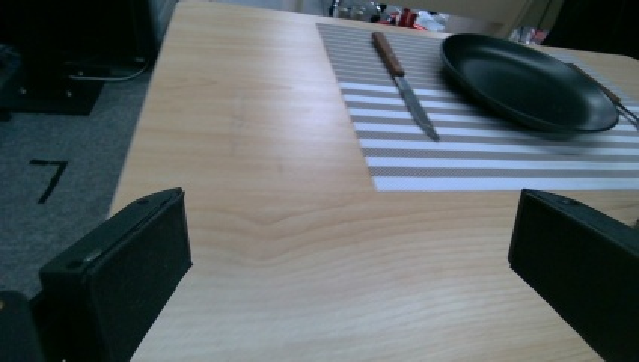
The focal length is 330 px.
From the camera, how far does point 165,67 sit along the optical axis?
0.32m

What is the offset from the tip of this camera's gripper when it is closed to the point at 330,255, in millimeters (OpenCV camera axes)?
(-2, 40, 96)

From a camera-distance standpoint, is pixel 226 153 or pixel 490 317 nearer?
pixel 490 317

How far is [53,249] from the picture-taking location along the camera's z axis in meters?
0.88

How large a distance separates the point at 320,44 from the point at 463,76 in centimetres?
17.4

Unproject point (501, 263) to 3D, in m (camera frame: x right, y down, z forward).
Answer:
(0.128, 0.058, 0.230)

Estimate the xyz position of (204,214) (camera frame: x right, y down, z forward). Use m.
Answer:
(-0.075, 0.022, 0.213)

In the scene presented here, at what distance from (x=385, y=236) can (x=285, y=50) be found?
0.26 meters

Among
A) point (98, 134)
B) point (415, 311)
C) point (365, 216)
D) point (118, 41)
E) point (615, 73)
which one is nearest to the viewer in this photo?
point (415, 311)

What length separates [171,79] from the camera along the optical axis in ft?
1.00

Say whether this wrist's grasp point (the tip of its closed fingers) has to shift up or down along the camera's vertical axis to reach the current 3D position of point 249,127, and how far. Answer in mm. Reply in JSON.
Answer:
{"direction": "up", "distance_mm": 53}

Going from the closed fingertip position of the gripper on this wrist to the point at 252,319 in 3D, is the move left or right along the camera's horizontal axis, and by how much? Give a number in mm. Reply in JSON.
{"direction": "left", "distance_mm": 46}

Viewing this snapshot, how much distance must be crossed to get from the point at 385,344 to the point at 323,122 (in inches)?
7.54

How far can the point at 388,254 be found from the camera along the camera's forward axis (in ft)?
0.72

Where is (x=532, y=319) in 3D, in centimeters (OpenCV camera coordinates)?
(13.5, 8.7, 20.5)

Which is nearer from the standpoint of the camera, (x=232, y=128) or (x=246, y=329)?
(x=246, y=329)

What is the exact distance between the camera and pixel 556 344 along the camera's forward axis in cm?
19.7

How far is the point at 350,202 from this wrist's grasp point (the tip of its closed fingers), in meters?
0.13

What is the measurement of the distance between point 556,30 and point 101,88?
6.371 feet

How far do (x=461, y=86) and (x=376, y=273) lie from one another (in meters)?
0.26

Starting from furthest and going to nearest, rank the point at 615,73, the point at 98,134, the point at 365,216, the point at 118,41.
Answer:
1. the point at 118,41
2. the point at 98,134
3. the point at 615,73
4. the point at 365,216

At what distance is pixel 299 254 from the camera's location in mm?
206

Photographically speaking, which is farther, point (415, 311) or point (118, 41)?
point (118, 41)

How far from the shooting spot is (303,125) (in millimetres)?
293

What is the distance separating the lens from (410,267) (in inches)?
8.44

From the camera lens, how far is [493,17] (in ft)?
5.86

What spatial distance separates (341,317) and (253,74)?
0.25 m
